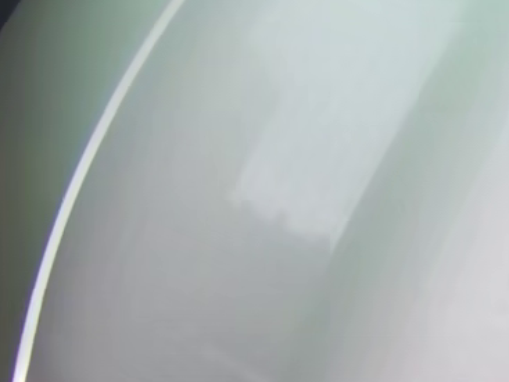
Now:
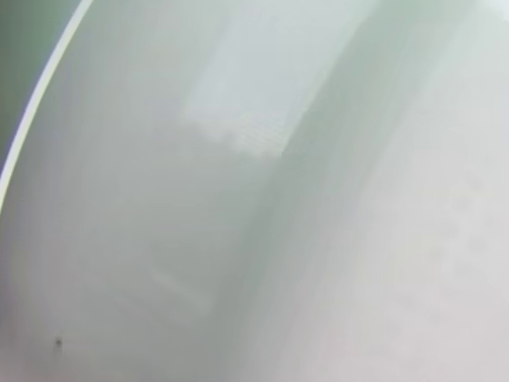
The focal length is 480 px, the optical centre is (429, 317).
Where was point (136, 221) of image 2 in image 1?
[192, 309]
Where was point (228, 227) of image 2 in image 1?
[291, 317]
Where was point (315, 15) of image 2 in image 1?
[373, 91]
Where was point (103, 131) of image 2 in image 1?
[155, 212]
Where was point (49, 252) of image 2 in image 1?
[99, 335]
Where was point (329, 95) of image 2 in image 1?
[394, 176]
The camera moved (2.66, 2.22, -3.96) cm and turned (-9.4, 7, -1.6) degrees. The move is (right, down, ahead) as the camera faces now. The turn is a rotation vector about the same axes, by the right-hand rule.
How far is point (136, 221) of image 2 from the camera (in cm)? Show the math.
In image 1: (192, 309)
Lens distortion: too large to triangulate
Estimated depth ≈ 61.4 cm
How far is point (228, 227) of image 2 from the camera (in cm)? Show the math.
In image 1: (291, 317)
Lens distortion: too large to triangulate
Estimated depth ≈ 63.7 cm
